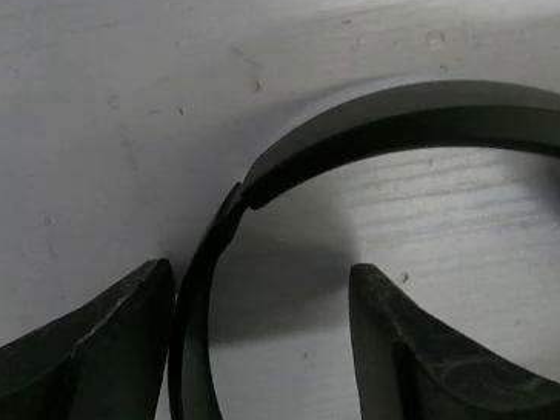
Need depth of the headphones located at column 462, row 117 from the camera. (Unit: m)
0.122m
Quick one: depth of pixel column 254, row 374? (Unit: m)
0.164m
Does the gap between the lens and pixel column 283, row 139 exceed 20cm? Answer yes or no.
no
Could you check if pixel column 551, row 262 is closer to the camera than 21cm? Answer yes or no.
yes
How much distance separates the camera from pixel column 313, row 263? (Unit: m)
0.153m
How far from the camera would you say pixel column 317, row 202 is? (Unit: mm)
147mm
